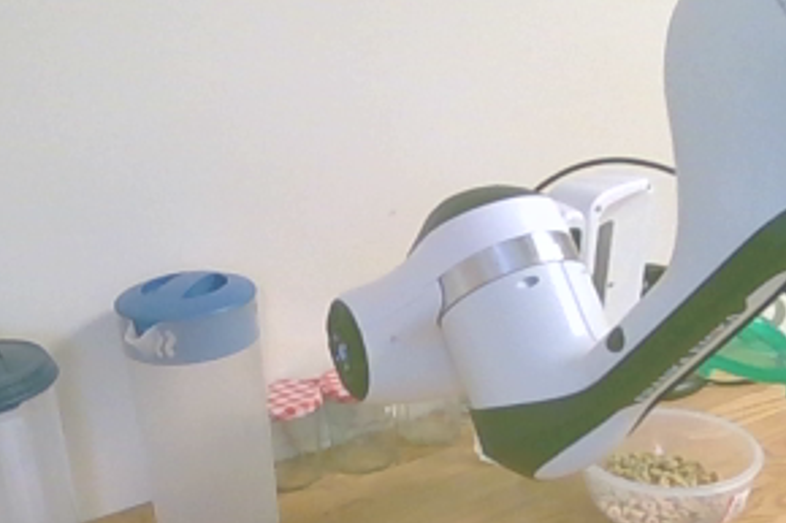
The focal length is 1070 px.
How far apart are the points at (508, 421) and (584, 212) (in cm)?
20.2
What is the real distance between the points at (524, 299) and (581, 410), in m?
0.074
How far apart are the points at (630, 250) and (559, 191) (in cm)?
7.5
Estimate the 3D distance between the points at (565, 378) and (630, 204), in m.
0.235
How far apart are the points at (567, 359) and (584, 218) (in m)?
0.178
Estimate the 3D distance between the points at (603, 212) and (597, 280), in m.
0.052
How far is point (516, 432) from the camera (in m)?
0.612
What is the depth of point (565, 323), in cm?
61.4
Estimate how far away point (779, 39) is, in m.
0.437
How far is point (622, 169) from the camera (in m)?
0.776
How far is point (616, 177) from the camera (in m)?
0.758
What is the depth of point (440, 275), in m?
0.643
